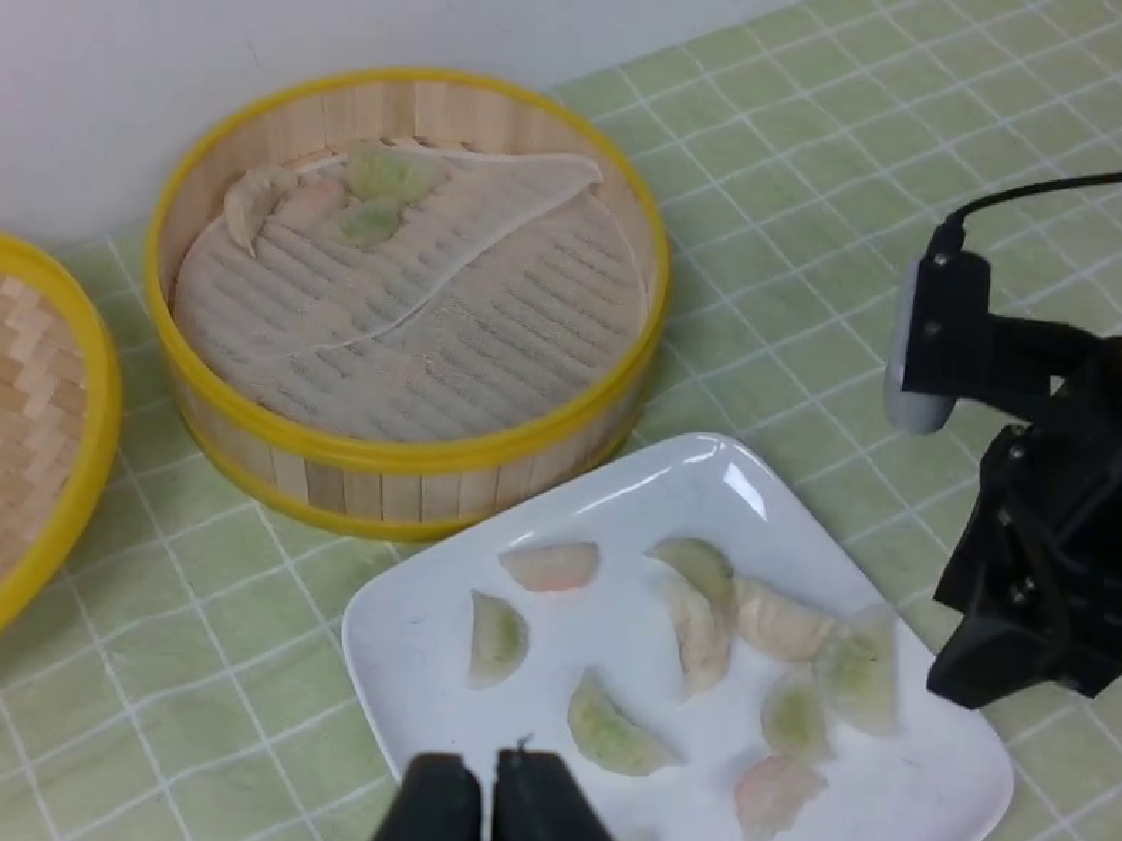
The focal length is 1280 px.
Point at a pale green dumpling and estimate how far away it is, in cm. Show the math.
Pixel: (617, 743)
Edge pixels: (572, 695), (648, 774)
Size in pixels = sqrt((648 - 572)^2 + (774 - 695)^2) = 110 px
True size ≈ 4.7 cm
Distance = focal length * true size / size in pixels = 1280 * 4.7 / 110 = 54.7 cm
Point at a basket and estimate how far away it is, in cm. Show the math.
Pixel: (371, 487)
Edge pixels: (170, 364), (664, 230)
Size in pixels = sqrt((664 - 170)^2 + (364 - 230)^2) = 512 px
True size ≈ 25.2 cm
Distance = focal length * true size / size in pixels = 1280 * 25.2 / 512 = 63.0 cm
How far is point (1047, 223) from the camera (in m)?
0.750
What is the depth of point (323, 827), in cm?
54.3
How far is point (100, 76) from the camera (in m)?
0.642
